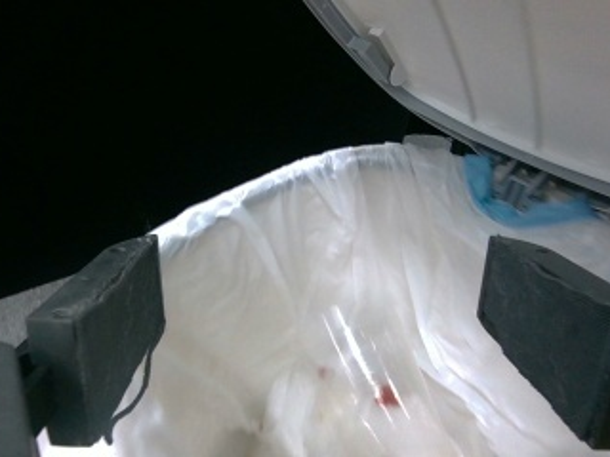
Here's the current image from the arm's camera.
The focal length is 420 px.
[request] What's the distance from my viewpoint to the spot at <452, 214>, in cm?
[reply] Depth: 21.1 centimetres.
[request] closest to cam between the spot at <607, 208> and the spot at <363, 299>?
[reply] I'd say the spot at <607, 208>.
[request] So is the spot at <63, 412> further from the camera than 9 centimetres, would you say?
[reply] No
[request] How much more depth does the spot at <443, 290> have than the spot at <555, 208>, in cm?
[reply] Looks like 6.8 centimetres.
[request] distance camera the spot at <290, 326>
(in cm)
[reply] Roughly 29.2 centimetres.
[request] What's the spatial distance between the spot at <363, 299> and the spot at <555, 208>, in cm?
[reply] approx 14.7 centimetres
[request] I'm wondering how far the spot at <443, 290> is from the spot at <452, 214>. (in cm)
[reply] I'd say 6.3 centimetres.
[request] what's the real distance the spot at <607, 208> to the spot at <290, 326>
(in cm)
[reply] Estimated: 19.3 centimetres.
